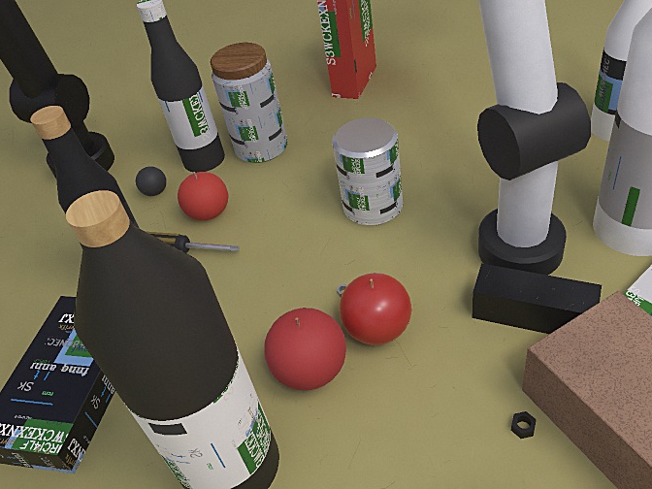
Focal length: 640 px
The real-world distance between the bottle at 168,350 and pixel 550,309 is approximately 37 cm.
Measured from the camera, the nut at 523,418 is 56 cm away.
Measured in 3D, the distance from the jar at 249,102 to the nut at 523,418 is 50 cm.
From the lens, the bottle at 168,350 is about 39 cm away.
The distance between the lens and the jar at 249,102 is 81 cm.
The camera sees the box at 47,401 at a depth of 61 cm.
